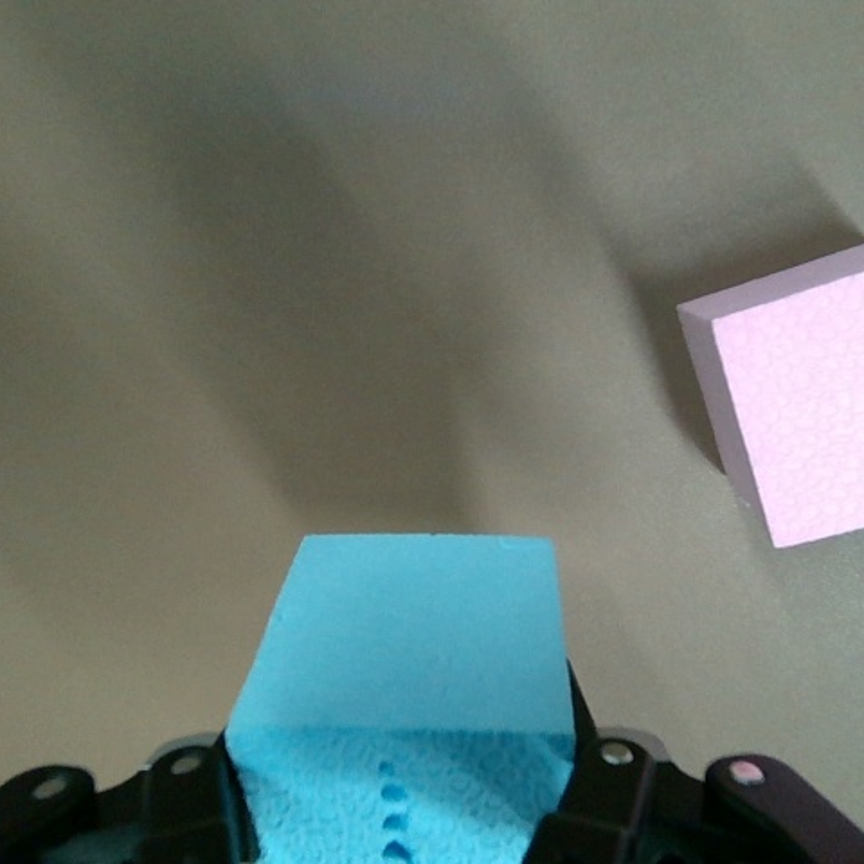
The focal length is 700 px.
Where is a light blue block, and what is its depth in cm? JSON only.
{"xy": [400, 729], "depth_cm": 10.9}
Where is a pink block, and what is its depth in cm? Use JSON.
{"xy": [855, 377], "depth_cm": 15.9}
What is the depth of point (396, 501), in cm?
25.3
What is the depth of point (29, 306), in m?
0.260
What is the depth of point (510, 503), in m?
0.246
